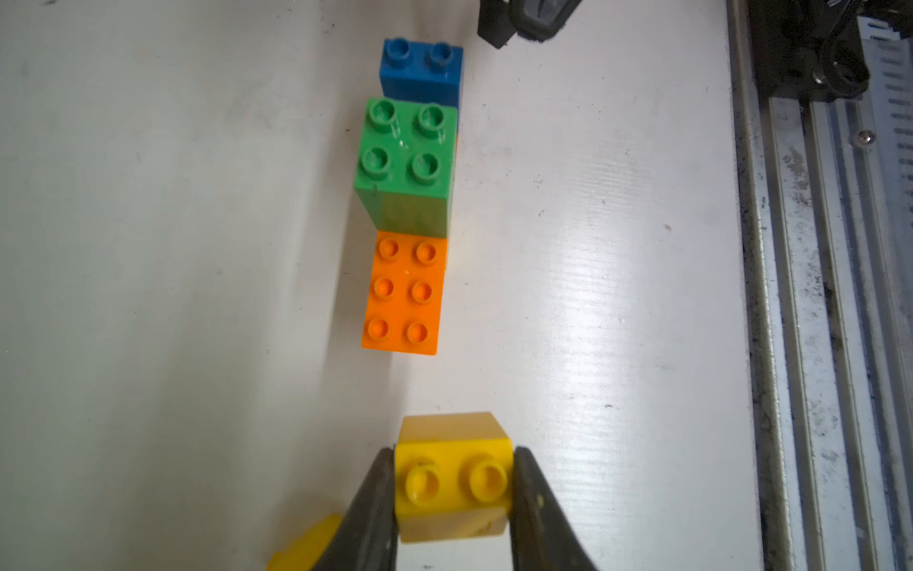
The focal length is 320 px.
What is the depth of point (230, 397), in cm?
17.8
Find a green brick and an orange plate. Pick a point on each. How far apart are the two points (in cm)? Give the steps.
Green brick: at (407, 151), depth ≈ 10.1 cm
Orange plate: at (410, 258), depth ≈ 13.3 cm
Offset across the image ≈ 3.0 cm
Depth offset = 13.3 - 10.1 = 3.2 cm
Distance = √(offset across the image² + depth offset²) = √(3.0² + 3.2²) = 4.4 cm
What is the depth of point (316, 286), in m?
0.191
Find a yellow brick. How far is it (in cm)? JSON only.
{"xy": [454, 450], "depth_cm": 8.6}
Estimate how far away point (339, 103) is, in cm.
21.2
